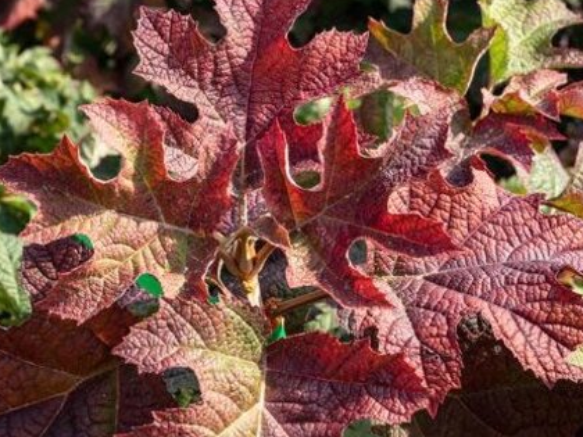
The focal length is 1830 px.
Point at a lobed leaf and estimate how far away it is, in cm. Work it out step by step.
Pixel: (128, 206)
Opposite edges: (28, 242), (233, 147)
Size in the image = sqrt((233 - 28)^2 + (242 - 147)^2) = 226 px
True size ≈ 9.4 cm
Distance from the camera = focal length * true size / size in the image = 1830 * 9.4 / 226 = 76.1 cm
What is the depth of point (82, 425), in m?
0.79
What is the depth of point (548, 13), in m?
0.89
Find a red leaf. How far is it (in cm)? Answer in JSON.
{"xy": [9, 411], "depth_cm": 79.3}
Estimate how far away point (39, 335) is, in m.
0.79
